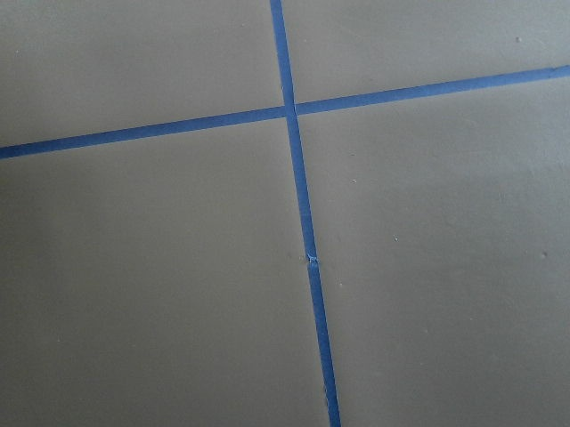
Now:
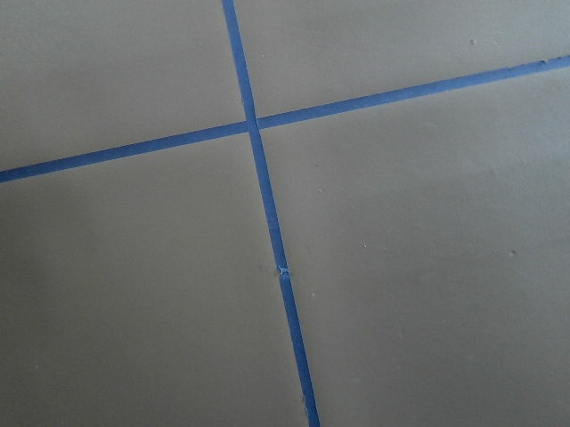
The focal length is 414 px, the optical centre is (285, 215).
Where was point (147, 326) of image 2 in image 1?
[172, 306]
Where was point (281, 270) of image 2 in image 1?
[310, 259]
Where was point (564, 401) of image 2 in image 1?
out of view
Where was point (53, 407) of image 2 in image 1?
[73, 383]
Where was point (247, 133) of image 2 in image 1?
[284, 118]
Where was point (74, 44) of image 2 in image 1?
[115, 17]
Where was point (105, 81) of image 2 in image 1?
[144, 57]
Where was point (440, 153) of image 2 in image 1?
[478, 150]
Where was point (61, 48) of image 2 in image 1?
[102, 21]
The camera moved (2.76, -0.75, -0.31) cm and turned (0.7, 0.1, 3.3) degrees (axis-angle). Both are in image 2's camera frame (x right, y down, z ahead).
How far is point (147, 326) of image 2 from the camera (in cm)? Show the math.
Match in image 1: (172, 306)
Lens distortion: small
With the camera's turn undone = (172, 306) rotated by (-0.7, -0.1, -3.3) degrees = (176, 318)
Disparity in x = 176 − 147 = 29 px
Pixels from centre = 176 − 285 = -109 px
Depth = (focal length × move right − pixels from centre × move ahead) / disparity = (414 × 2.76 − (-109) × (-0.31)) / 29 = (1142.64 − 33.79) / 29 = 1108.85 / 29 = 38.2 cm
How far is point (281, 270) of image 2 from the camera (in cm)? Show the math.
Match in image 1: (310, 259)
Lens distortion: small
With the camera's turn undone = (310, 259) rotated by (-0.7, -0.1, -3.3) degrees = (312, 263)
Disparity in x = 312 − 281 = 31 px
Pixels from centre = 312 − 285 = 27 px
Depth = (focal length × move right − pixels from centre × move ahead) / disparity = (414 × 2.76 − 27 × (-0.31)) / 31 = (1142.64 − (-8.37)) / 31 = 1151.01 / 31 = 37.1 cm
